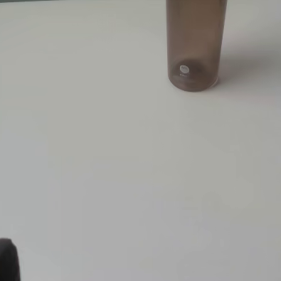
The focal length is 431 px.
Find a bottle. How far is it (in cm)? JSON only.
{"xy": [197, 33], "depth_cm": 43.8}
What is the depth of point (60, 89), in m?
0.509
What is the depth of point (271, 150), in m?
0.440
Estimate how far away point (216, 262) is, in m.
0.365
